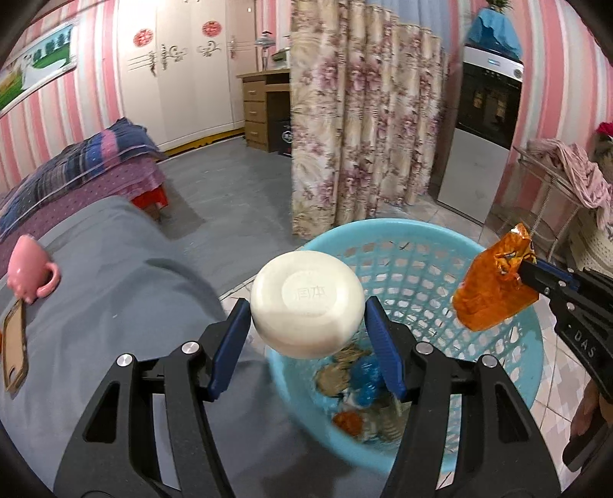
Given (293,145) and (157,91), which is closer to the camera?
(293,145)

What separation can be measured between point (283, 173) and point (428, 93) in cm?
106.6

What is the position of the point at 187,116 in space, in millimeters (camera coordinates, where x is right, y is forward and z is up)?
(-1236, 1978, 1328)

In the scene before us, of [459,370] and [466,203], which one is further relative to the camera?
[466,203]

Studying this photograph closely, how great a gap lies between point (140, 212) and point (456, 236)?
44.4cm

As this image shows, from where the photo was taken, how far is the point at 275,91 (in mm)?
1626

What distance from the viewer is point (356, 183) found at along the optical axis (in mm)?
842

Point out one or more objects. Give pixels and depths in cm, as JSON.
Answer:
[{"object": "white oval soap bar", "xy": [307, 303], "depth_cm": 10.8}]

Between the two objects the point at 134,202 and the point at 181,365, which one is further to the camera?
the point at 134,202

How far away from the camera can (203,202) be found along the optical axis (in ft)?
4.246

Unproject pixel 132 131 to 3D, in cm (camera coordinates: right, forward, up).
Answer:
(-88.2, 85.6, 57.1)

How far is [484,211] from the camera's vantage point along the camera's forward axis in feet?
3.532

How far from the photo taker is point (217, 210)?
4.017ft

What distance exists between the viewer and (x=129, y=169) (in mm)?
818

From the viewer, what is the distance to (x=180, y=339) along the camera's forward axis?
151 mm

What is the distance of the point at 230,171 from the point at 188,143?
99.3 cm

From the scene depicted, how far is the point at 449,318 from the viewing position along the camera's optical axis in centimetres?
25.9

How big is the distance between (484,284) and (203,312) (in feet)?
0.764
